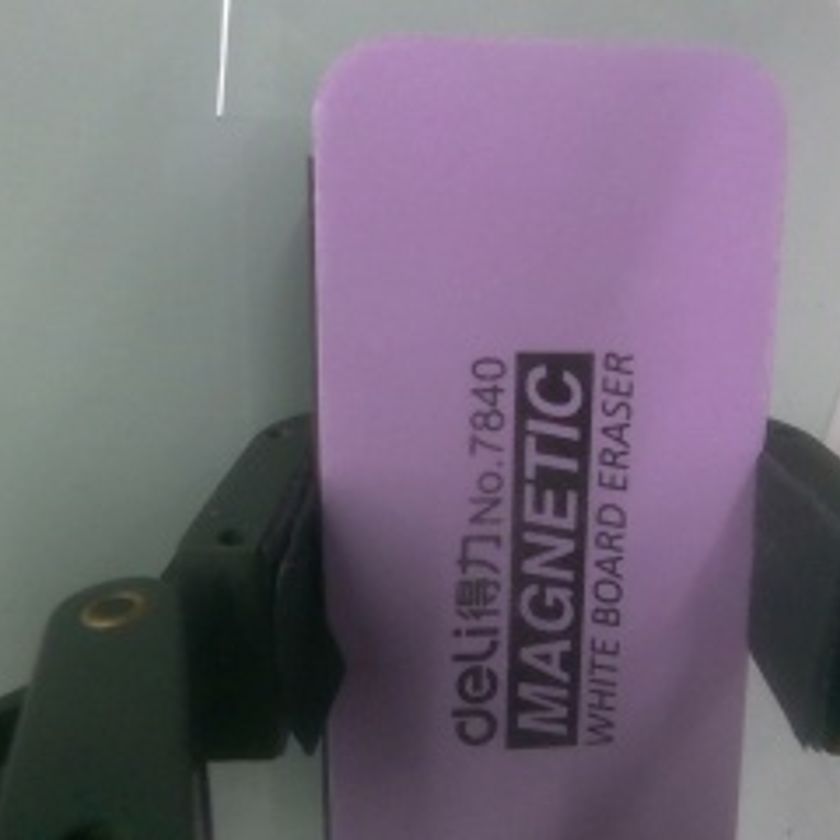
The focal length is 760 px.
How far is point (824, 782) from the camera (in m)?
0.181
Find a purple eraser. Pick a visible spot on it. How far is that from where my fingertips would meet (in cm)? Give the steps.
Where the fingertips would meet: at (516, 470), depth ~ 11.4 cm
Purple eraser: at (551, 176), depth ~ 7.9 cm
Ahead = object depth - fingertip depth = 7.9 - 11.4 = -3.5 cm
Right of the fingertips ~ 0.1 cm
Down from the fingertips ~ -3.3 cm
Distance = sqrt(ahead**2 + right**2 + down**2) = sqrt((-3.5)**2 + 0.1**2 + (-3.3)**2) = 4.8 cm
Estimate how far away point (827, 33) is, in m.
0.184
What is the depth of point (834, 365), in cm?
20.9
